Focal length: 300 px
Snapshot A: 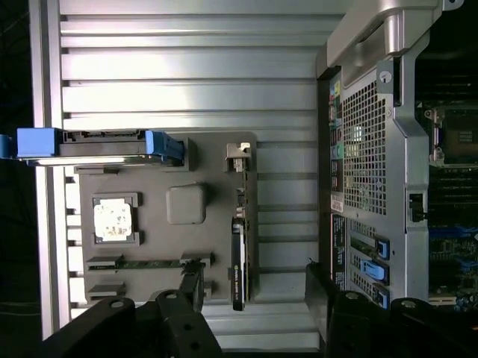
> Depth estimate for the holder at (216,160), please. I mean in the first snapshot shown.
14.2 inches
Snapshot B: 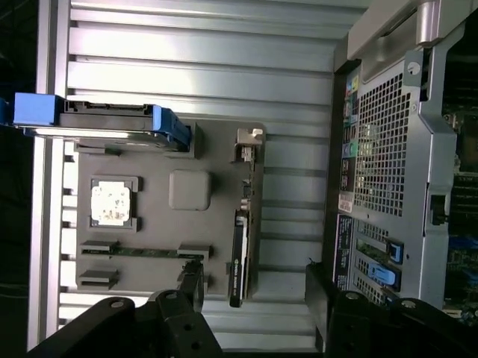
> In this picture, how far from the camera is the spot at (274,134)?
13.9 inches
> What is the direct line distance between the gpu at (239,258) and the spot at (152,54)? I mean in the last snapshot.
10.1 inches
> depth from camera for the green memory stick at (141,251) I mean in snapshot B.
13.1 inches
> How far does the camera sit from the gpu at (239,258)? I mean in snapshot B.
10.9 inches
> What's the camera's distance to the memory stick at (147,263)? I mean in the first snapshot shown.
13.7 inches
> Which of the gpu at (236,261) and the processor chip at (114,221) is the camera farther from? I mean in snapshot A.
the processor chip
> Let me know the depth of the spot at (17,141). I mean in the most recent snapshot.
48.2 inches
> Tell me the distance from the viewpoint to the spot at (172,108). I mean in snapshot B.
13.8 inches
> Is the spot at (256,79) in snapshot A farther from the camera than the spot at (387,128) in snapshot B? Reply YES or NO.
YES
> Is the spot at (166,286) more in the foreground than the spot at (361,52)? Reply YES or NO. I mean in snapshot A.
NO
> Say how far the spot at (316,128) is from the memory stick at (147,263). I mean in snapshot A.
10.4 inches
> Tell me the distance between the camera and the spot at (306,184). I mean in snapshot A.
14.5 inches
